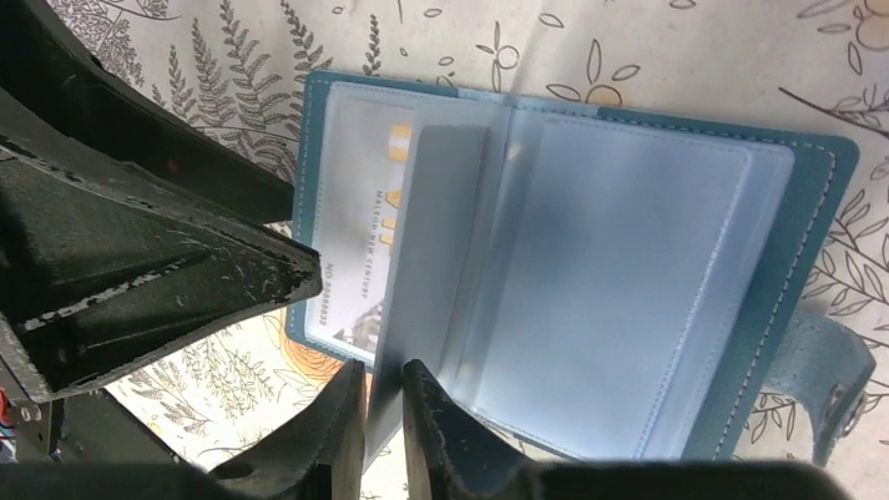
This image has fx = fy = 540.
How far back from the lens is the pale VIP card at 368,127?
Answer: 0.175 m.
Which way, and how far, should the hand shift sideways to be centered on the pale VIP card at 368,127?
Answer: 0.005 m to the left.
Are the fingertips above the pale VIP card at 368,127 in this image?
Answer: No.
